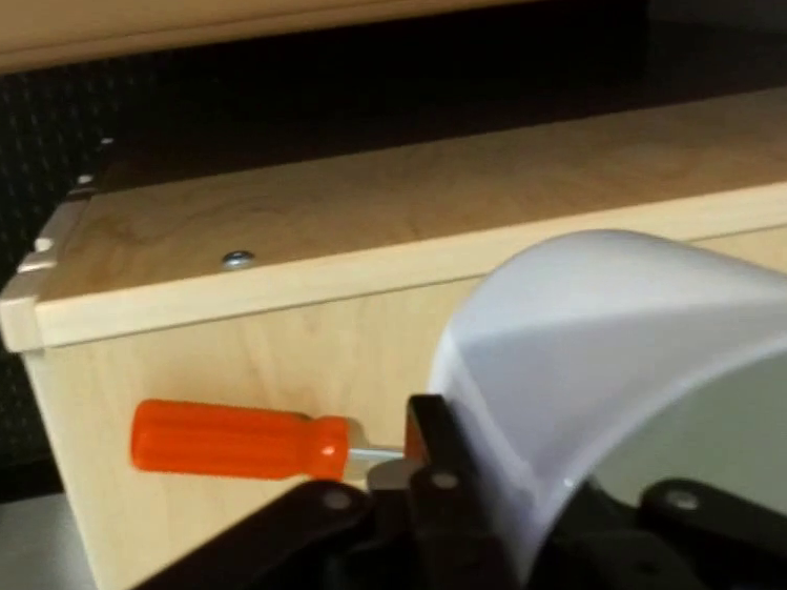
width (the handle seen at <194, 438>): 2.7 cm
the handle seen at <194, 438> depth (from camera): 29.9 cm
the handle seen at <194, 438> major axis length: 8.7 cm
